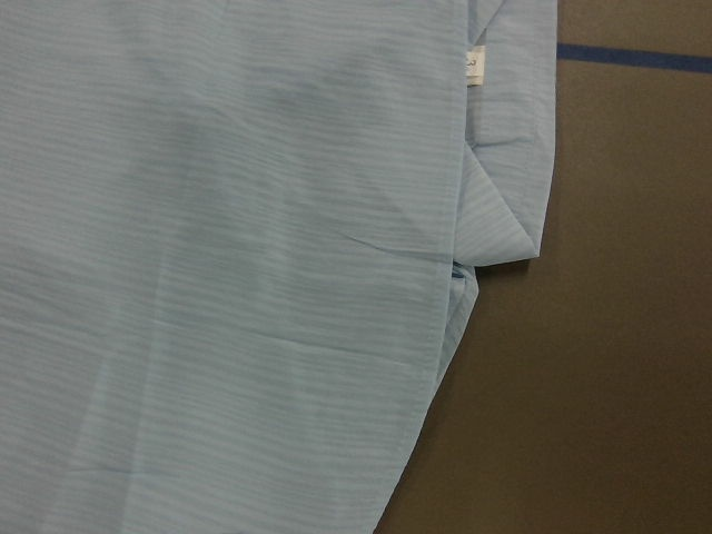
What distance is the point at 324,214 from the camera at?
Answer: 28.8 cm from the camera.
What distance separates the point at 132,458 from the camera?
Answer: 26.8 cm or so.
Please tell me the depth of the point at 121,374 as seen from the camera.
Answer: The depth is 27.8 cm.
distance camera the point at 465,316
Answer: Around 27.3 cm.
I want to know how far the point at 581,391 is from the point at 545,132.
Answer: Somewhere around 14.0 cm.
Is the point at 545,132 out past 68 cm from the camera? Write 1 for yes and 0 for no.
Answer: 0
